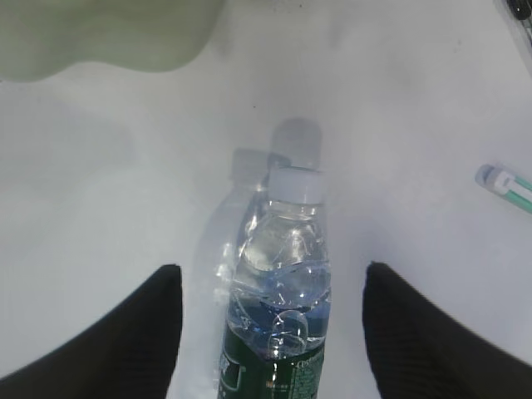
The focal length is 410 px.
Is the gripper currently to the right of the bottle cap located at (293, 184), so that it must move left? Nope.
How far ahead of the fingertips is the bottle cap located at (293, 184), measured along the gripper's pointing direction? 0.105 m.
